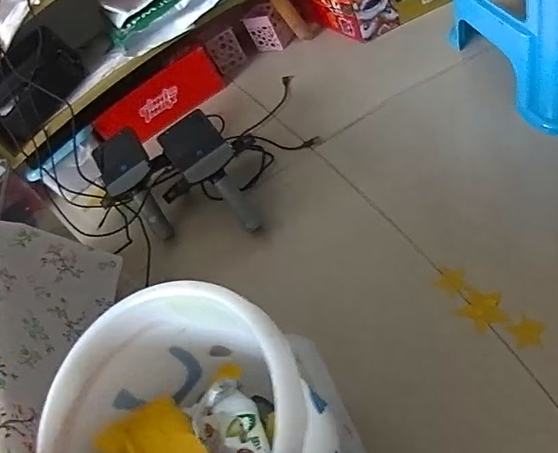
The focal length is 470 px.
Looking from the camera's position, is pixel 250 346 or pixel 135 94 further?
pixel 135 94

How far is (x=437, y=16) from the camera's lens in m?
0.941

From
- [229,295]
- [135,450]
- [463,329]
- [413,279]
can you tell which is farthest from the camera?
[413,279]

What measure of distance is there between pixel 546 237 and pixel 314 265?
0.314m

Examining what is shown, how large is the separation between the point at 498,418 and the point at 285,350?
1.106 ft

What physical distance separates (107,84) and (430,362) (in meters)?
0.739

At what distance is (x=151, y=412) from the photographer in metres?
0.322

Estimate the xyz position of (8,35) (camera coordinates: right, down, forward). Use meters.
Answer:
(-0.458, -0.364, 0.685)

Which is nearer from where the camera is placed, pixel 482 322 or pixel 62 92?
pixel 482 322

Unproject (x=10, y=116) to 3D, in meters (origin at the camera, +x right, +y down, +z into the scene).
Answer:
(-0.493, -0.236, 0.775)

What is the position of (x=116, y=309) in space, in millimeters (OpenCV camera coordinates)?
(-106, 51, 293)

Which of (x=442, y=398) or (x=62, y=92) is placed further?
(x=62, y=92)

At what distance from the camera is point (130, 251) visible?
2.655ft

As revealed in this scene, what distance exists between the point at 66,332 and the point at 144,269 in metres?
0.309

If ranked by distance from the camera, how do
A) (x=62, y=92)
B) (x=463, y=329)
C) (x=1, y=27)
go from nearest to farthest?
1. (x=463, y=329)
2. (x=1, y=27)
3. (x=62, y=92)

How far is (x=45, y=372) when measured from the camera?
355mm

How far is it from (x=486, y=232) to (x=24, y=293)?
1.811 feet

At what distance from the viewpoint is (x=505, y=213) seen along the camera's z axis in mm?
588

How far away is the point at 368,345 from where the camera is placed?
0.542m

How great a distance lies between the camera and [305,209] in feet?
2.342

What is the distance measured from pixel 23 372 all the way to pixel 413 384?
0.401 m

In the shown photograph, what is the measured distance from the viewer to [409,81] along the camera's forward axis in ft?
2.702

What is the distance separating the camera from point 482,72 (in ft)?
2.558
